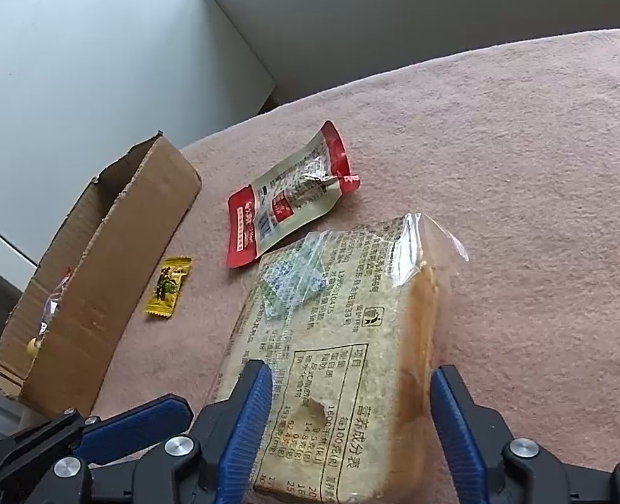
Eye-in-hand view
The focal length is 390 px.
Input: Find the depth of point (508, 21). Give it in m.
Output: 0.546 m
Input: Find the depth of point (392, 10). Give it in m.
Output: 0.613 m
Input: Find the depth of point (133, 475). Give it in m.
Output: 0.066 m
